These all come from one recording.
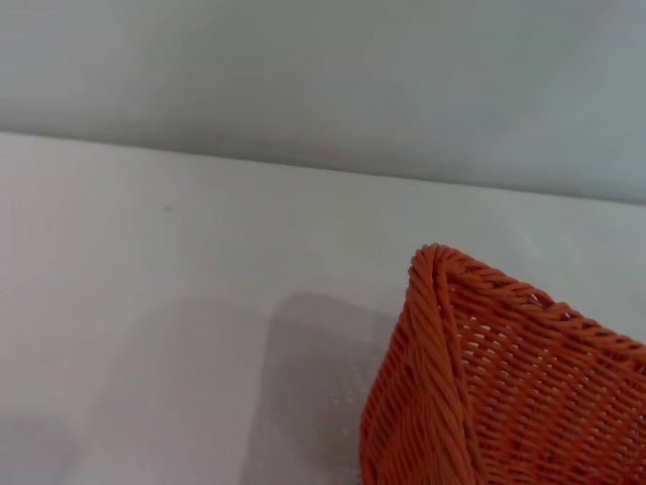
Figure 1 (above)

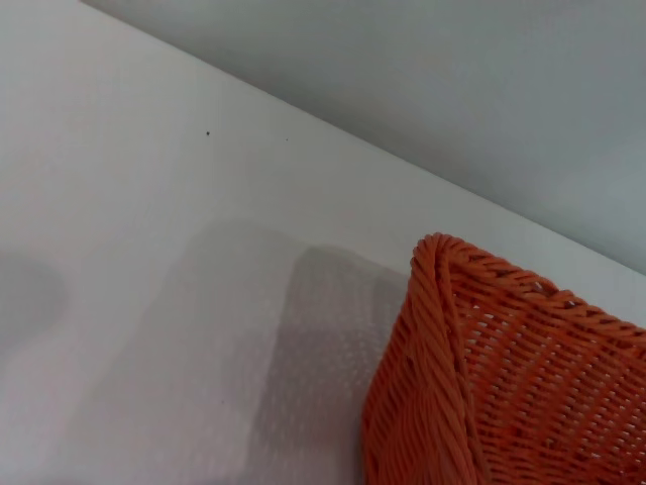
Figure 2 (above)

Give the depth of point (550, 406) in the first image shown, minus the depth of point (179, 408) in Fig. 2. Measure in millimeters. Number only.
57
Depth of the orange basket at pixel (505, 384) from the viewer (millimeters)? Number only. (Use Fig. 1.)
303
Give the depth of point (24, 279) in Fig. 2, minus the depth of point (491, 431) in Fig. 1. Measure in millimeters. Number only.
-62
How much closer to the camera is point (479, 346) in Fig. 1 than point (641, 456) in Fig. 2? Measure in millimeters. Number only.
46
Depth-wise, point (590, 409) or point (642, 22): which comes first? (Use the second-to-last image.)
point (590, 409)
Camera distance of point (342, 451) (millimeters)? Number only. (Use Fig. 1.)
299
